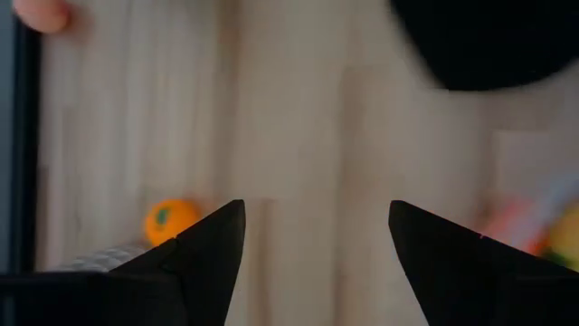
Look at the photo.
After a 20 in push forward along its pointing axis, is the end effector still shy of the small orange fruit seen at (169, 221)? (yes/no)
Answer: no
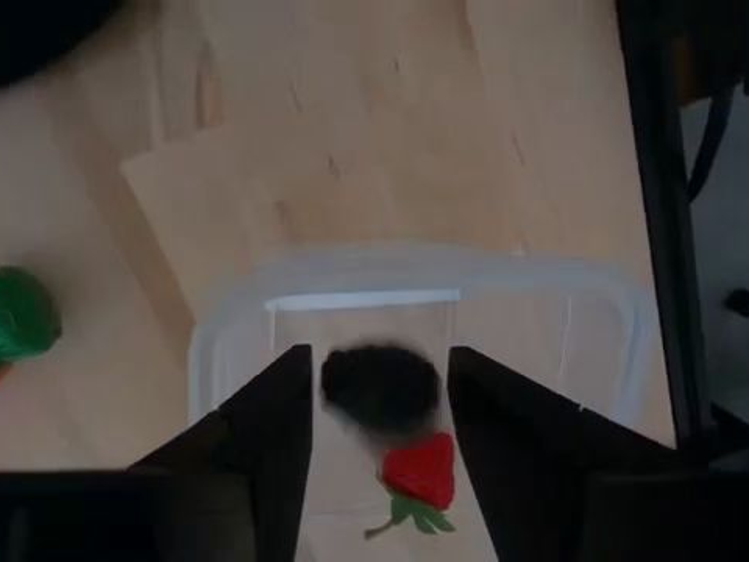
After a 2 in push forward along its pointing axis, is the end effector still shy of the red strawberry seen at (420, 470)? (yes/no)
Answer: yes
